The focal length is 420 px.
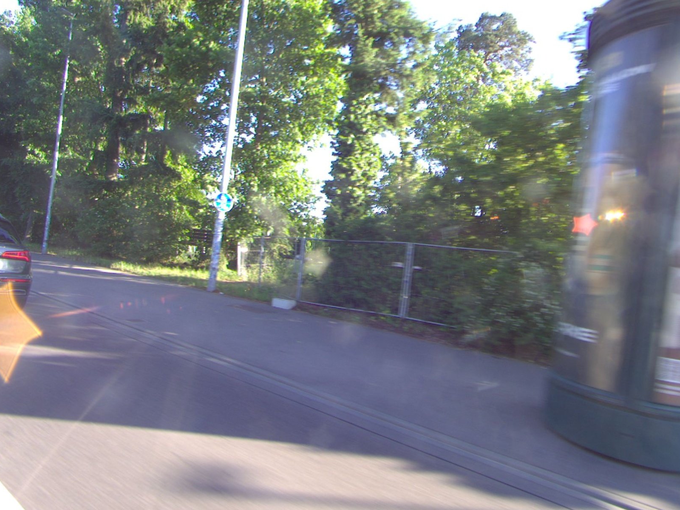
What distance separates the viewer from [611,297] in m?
3.89

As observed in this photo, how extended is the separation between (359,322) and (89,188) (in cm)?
1749

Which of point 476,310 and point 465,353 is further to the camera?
point 476,310

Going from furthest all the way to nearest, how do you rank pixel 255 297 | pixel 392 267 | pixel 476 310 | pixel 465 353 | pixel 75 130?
1. pixel 75 130
2. pixel 255 297
3. pixel 392 267
4. pixel 476 310
5. pixel 465 353

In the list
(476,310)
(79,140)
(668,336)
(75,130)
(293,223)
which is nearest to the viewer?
(668,336)

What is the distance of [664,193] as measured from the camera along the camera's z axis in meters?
3.68

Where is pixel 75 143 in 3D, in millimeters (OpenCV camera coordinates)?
(-15252, -6195, 25384)

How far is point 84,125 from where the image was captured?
2126 centimetres

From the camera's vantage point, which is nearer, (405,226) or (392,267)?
(392,267)

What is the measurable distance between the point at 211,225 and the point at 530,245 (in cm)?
1462

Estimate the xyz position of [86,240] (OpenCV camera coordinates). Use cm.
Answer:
(-1259, -67, 2172)

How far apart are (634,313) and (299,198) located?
62.4 ft

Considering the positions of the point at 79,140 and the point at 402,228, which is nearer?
the point at 402,228

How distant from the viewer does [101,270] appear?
59.9 feet

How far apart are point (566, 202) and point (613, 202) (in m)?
3.64

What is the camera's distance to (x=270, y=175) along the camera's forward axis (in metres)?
19.8

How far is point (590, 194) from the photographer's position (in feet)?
13.9

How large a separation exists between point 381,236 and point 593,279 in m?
6.93

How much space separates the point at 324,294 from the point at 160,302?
425 cm

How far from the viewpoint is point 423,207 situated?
11.9m

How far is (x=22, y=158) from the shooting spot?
27344mm

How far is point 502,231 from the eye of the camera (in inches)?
408

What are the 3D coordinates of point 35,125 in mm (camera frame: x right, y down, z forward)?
(-17167, -7038, 24992)
